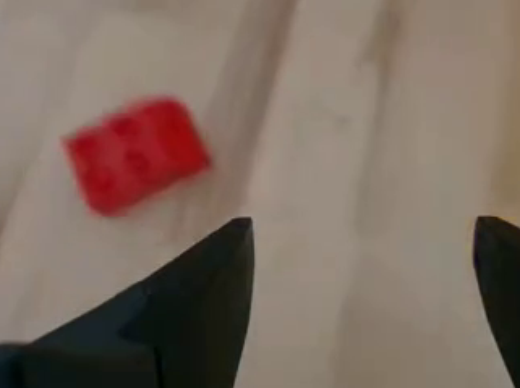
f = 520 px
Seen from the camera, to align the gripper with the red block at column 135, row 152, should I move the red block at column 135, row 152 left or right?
right
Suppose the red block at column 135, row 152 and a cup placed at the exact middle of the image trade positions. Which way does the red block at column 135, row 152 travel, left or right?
right
